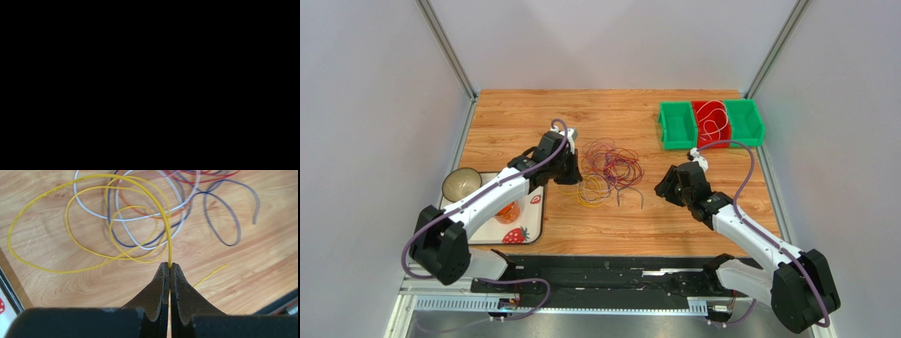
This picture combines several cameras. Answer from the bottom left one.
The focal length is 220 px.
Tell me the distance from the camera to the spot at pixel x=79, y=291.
27.3 cm.
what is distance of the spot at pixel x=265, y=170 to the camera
31.3 cm.
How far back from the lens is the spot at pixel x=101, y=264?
27.3 cm.
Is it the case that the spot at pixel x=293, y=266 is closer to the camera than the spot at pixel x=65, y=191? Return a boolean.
False
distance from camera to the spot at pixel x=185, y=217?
29.0 cm.
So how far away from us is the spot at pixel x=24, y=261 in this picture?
24.8 cm.
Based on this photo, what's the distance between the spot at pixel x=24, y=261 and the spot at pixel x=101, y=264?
8.1 cm.
